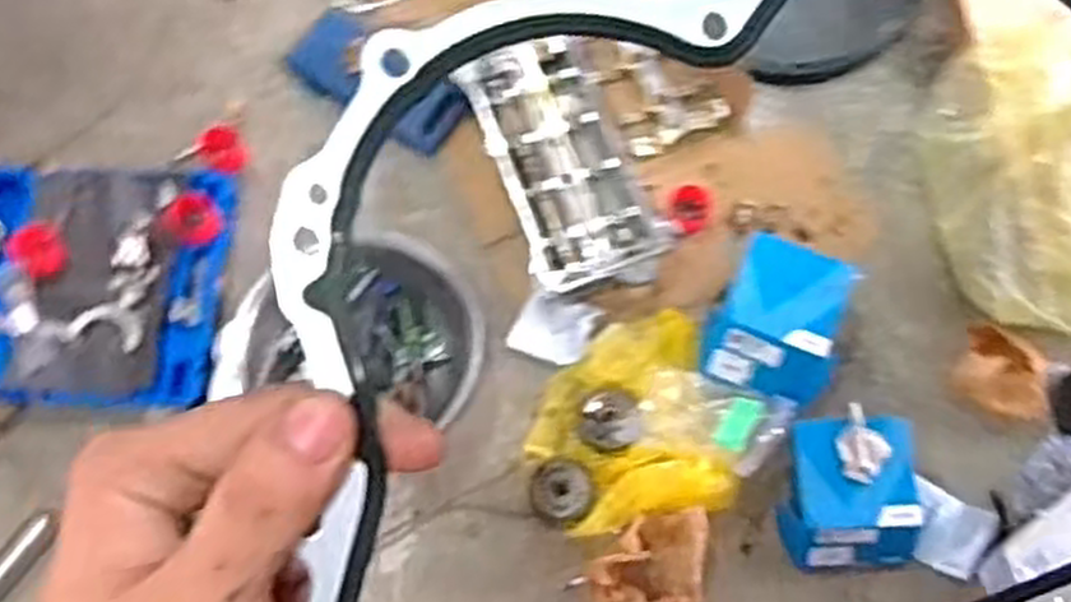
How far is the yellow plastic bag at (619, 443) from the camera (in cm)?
150.4
